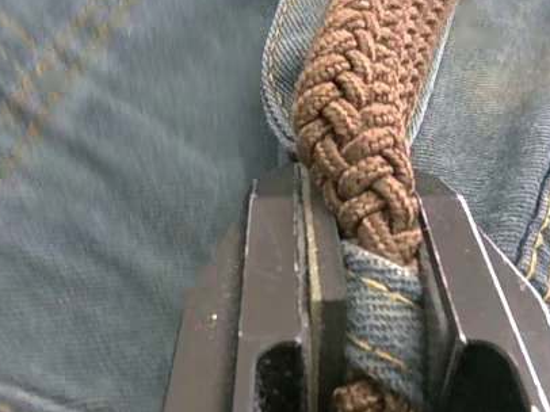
how far away is the spot at pixel (156, 75) from the camera in this shot
Answer:
112 millimeters
How far off is the spot at pixel (390, 111) from whoever took this picture?
Answer:
76 millimeters
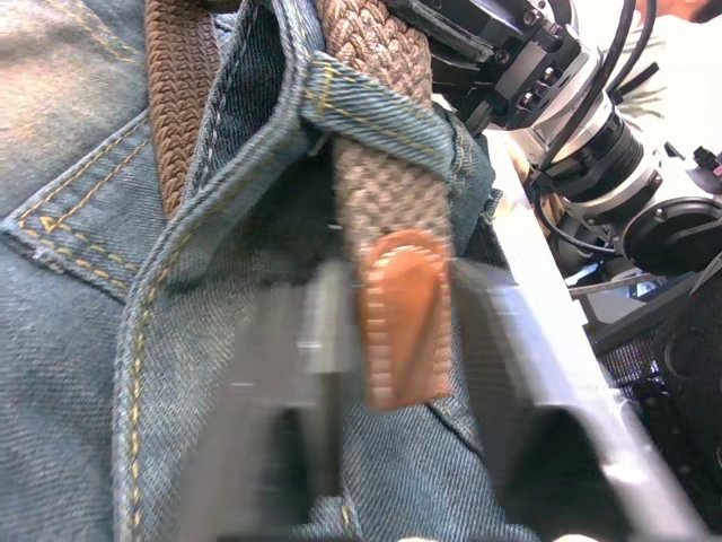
how far away is the spot at pixel (548, 50) from the camera in this shot
Answer:
173 millimeters
How far off is the spot at pixel (390, 454) from whoever took this picture?
Answer:
111 millimeters
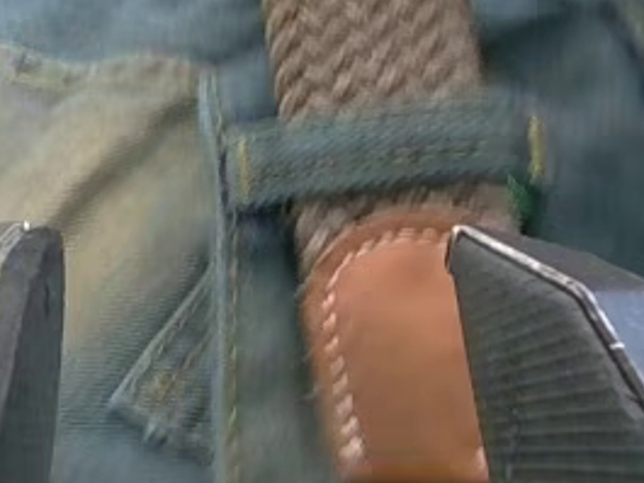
how far away is the spot at pixel (57, 273) from the camera in this shot
Answer:
85 millimeters
How far off is the spot at pixel (528, 219) from whoever took this picture?
Answer:
172 millimeters
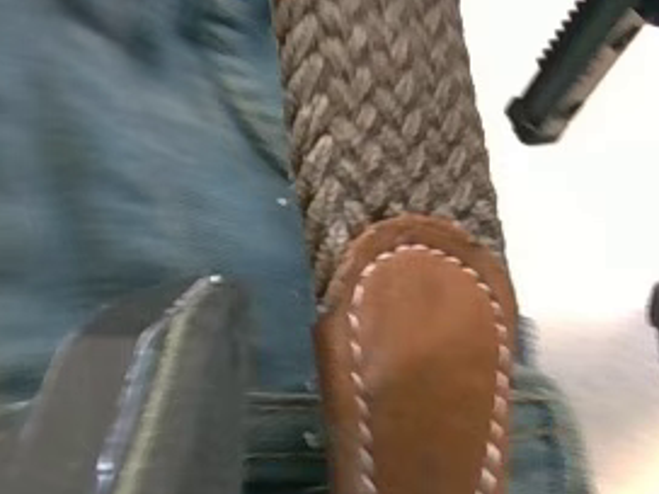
how far away is the spot at pixel (340, 100) from the camera in this shot
Answer:
124 millimeters
How far off is the spot at pixel (141, 107) from whoever took this picture?
Answer:
209 millimeters
